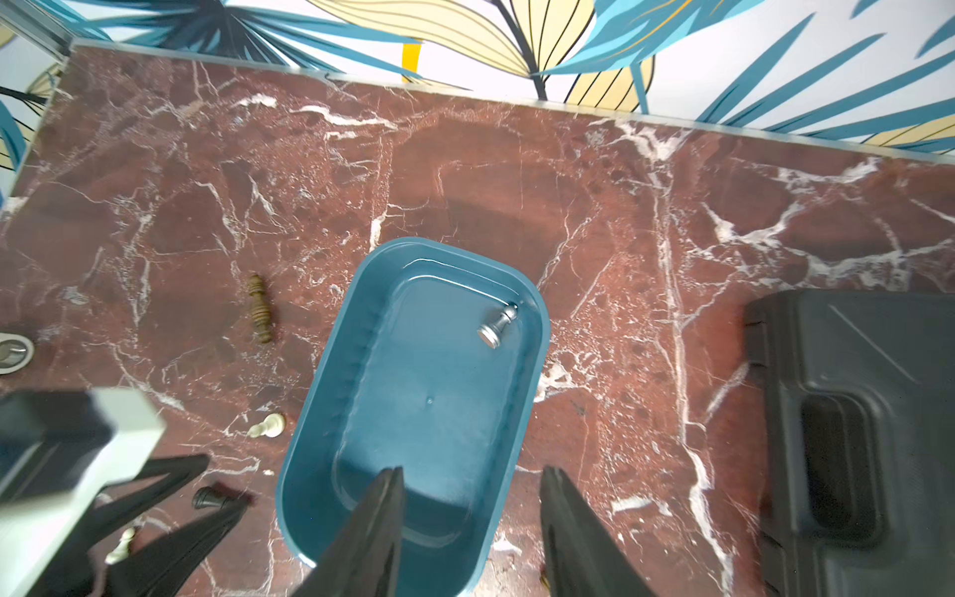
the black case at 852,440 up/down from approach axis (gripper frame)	10.8 centimeters down
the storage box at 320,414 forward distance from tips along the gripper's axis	14.9 centimeters
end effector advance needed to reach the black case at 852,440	11.1 centimeters
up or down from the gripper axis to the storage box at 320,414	Down
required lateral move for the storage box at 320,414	Left
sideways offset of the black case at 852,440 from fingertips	27.4 centimeters to the right
